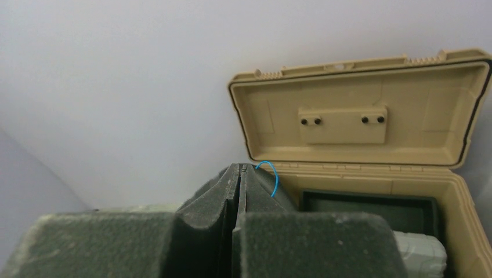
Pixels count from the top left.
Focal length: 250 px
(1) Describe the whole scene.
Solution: A tan hard case stands open against a plain, pale background, with a dark tray-like item and something whitish inside it. Dark gripper fingers fill the bottom of the view, and a thin blue loop shows just behind them.
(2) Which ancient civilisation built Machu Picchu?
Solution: The Inca civilisation built Machu Picchu in the 15th century.
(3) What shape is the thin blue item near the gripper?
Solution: It is a thin, curved loop, like an arch.
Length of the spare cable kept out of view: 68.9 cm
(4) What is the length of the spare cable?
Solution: 68.9 cm
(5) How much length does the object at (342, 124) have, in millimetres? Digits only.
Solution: 167
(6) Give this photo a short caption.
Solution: Open tan case beyond a gripper
